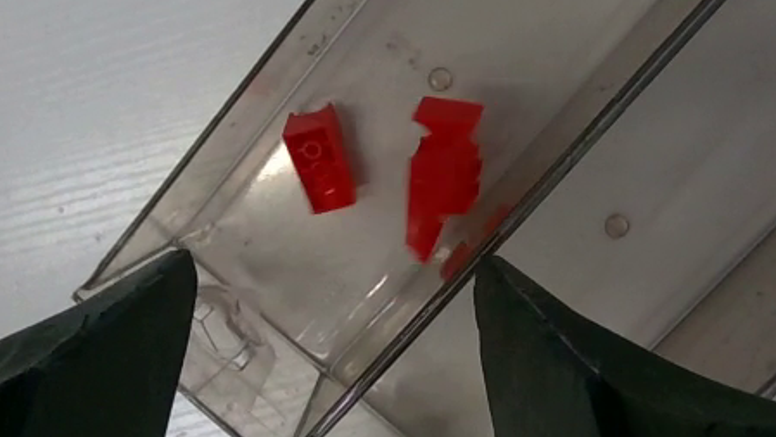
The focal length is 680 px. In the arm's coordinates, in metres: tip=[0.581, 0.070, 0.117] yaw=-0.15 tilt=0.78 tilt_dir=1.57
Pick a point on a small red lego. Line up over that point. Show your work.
Small red lego: pixel (313, 135)
Going straight down, the gripper lands at: (384, 210)
Offset right in the image: about -0.022 m
Offset up in the image: about 0.026 m
Image right, in the arm's axes = (cos(yaw), sin(yaw)) = (cos(-0.15), sin(-0.15)) = (0.989, -0.149)
Image up, in the arm's axes = (-sin(yaw), cos(yaw)) = (0.149, 0.989)
Move = offset right * image right + offset up * image up = -0.022 * (0.989, -0.149) + 0.026 * (0.149, 0.989) = (-0.018, 0.029) m
Goal = tip + move = (0.581, 0.070) + (-0.018, 0.029) = (0.563, 0.099) m
Length of the move = sqrt((-0.018)^2 + 0.029^2) = 0.034 m
Lined up already (within 0.02 m)? 0.034 >= 0.02, so no
